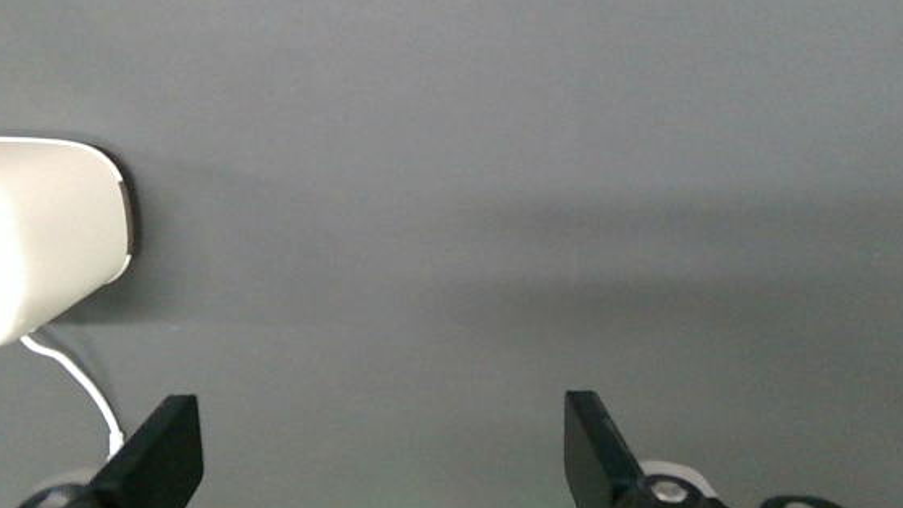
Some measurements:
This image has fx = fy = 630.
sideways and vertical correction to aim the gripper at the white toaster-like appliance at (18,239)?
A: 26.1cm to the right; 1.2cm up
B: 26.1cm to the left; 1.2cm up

B: 26.1cm to the left; 1.2cm up

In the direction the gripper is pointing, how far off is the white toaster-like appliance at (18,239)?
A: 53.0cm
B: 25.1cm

B: 25.1cm

